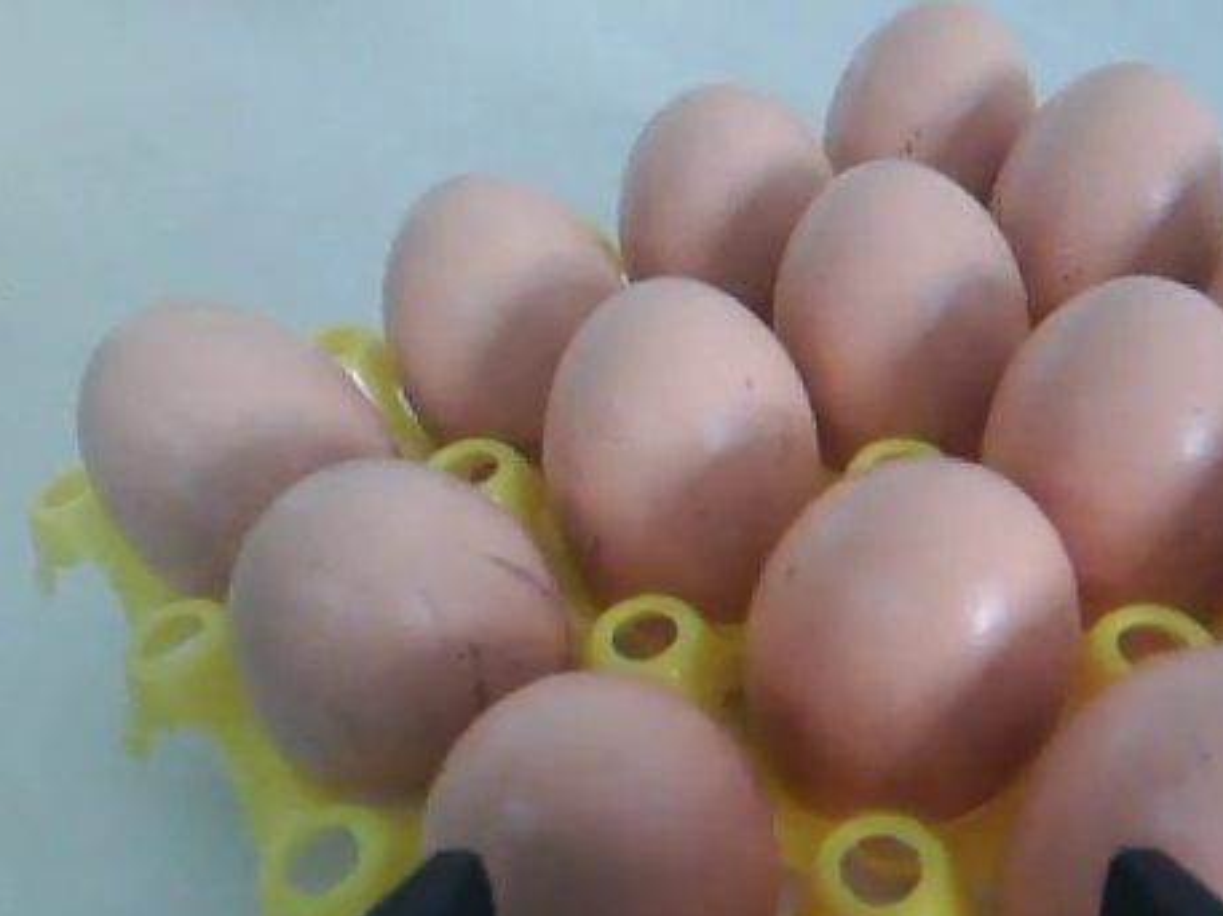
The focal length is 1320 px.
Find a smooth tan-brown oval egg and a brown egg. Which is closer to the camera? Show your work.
Smooth tan-brown oval egg: at (397, 603), depth ≈ 16.1 cm
Brown egg: at (212, 408), depth ≈ 19.7 cm
Comparison: 16.1 < 19.7
Closer to the camera: smooth tan-brown oval egg
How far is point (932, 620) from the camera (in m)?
0.148
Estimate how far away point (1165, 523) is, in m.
0.177
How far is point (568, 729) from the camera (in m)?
0.138
